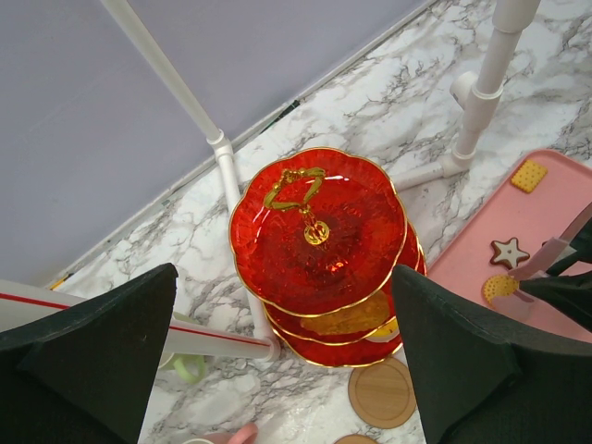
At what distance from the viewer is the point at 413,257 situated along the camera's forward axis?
40.3 cm

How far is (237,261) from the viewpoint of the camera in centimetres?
32.4

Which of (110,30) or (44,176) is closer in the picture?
(110,30)

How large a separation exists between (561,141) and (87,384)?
66.6 centimetres

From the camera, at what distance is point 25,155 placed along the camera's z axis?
49.8 cm

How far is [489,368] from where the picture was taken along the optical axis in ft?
0.238

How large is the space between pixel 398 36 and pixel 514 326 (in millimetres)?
738

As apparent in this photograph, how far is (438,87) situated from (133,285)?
650mm

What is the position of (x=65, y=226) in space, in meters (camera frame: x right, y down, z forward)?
(-0.407, -0.001, 0.625)

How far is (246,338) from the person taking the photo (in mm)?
418

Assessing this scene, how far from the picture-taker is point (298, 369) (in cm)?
51.9

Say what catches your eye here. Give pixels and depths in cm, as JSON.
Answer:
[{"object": "red stand", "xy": [319, 232], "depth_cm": 34.1}]

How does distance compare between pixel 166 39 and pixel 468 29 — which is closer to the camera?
pixel 166 39

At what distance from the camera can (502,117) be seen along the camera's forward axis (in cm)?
58.4

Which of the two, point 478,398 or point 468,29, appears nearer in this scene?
point 478,398

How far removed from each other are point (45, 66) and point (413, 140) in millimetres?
530

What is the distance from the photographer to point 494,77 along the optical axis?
38.9 centimetres

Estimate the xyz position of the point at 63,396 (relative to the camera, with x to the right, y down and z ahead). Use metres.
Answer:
(-0.052, 0.037, 0.079)
